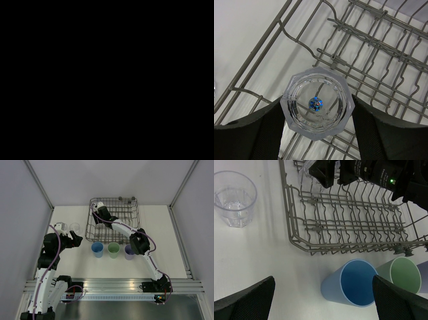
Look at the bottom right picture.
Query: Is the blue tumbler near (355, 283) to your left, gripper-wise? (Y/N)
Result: N
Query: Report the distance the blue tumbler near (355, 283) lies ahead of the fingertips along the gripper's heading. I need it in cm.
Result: 11.1
